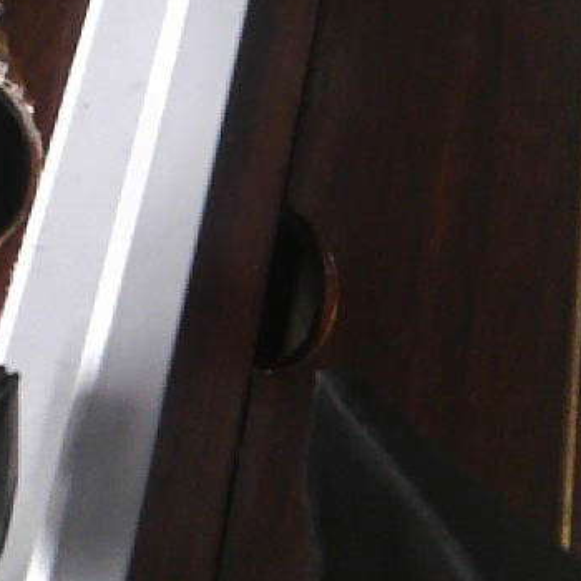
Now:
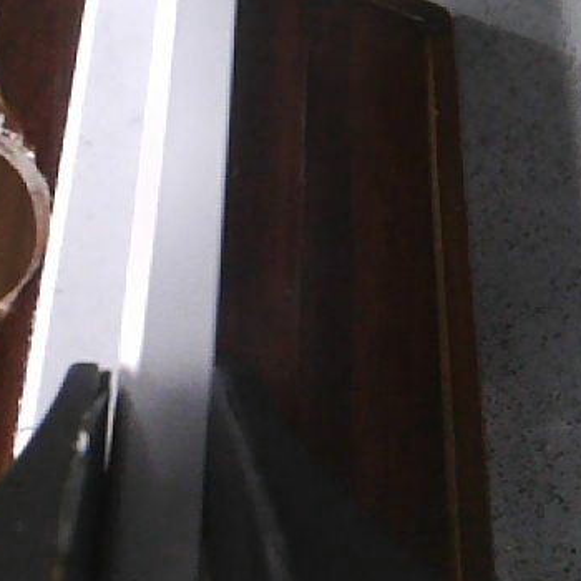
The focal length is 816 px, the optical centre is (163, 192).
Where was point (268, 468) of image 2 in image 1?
on the gripper
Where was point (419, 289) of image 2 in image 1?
[561, 229]
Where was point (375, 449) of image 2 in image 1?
[499, 416]
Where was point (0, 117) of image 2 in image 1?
moved
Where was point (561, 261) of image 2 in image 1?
out of view
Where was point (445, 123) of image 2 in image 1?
out of view
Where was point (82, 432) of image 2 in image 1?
on the gripper
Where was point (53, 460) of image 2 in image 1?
on the gripper
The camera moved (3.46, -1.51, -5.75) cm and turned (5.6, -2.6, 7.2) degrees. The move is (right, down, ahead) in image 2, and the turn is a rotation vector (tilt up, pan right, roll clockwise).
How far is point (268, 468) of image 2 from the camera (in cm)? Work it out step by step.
Same point in image 1: it moves with the camera, so can't triangulate
Depth ≈ 8.0 cm
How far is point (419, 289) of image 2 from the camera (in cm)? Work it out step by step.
Same point in image 1: (561, 229)
Lens distortion: small
Corrected for the turn = (561, 229) rotated by (-5.6, 2.6, -7.2) degrees = (617, 257)
Disparity in x = 617 − 419 = 198 px
Pixels from centre = 617 − 163 = 454 px
Depth = (focal length × move right − pixels from centre × move ahead) ÷ disparity = (816 × 3.46 − 454 × (-5.75)) ÷ 198 = (2823.36 − (-2610.5)) ÷ 198 = 5433.86 ÷ 198 = 27.4 cm
